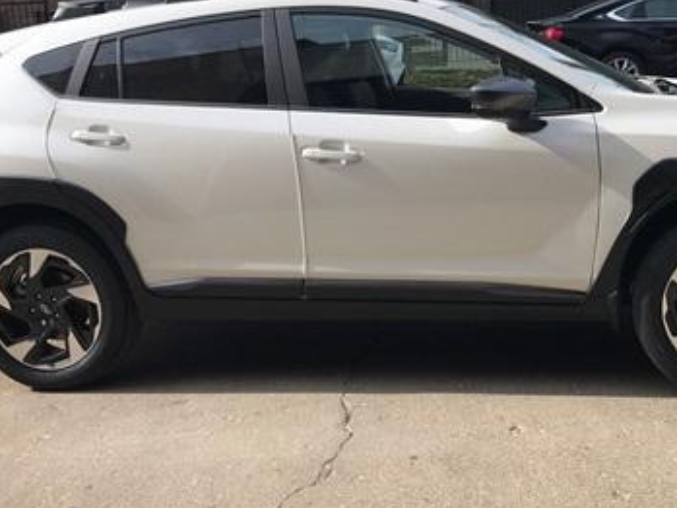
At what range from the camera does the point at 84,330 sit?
4.63 m

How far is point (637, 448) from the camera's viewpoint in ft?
12.3

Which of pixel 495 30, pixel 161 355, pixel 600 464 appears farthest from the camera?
pixel 161 355

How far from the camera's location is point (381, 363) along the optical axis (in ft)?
15.8

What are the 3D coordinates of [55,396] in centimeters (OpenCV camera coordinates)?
(-121, 61, 468)

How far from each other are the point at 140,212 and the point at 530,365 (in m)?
1.83

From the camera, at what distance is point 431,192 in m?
4.14

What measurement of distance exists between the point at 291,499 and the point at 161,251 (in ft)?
4.37

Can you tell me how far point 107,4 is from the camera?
4.81m

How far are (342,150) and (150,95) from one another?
0.88m

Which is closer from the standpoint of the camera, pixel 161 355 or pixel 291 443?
pixel 291 443

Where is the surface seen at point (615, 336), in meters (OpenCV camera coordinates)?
(1.35, 0.40, 5.00)

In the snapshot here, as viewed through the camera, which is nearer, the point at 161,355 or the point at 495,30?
the point at 495,30

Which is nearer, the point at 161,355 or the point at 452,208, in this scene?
the point at 452,208

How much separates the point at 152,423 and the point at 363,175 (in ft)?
4.29

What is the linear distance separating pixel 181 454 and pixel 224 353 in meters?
1.17

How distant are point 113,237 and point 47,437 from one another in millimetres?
833

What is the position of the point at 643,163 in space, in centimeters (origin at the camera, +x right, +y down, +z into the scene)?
(119, -35, 395)

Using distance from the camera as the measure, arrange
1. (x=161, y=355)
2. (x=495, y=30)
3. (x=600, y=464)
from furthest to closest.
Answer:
(x=161, y=355), (x=495, y=30), (x=600, y=464)

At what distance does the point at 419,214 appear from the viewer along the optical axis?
4.17 m

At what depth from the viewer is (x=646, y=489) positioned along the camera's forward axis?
3.44 meters

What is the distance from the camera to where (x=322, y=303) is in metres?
4.37

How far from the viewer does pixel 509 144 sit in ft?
13.3
